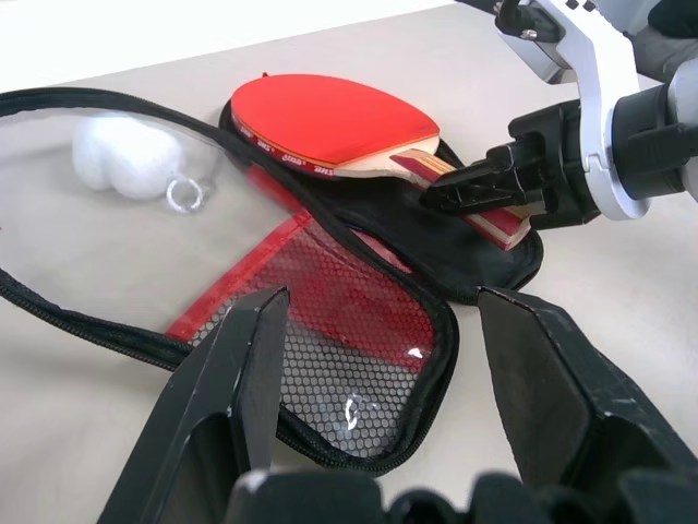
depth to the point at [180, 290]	226 mm
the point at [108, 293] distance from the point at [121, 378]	54 mm
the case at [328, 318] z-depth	226 mm
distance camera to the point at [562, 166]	202 mm
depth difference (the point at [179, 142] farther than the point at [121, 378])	105 mm
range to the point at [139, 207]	260 mm
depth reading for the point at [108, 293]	217 mm
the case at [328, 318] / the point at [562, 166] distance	135 mm
